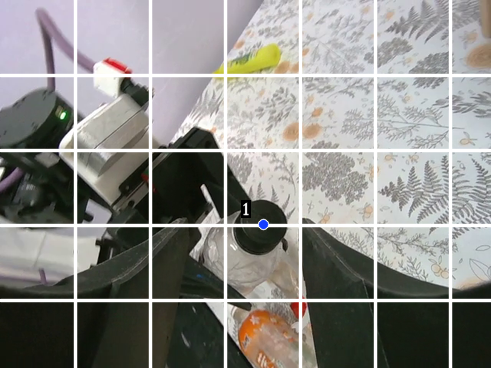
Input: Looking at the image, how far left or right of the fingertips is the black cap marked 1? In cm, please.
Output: 1.2 centimetres right.
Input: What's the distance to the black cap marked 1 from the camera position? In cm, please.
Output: About 17.7 centimetres.
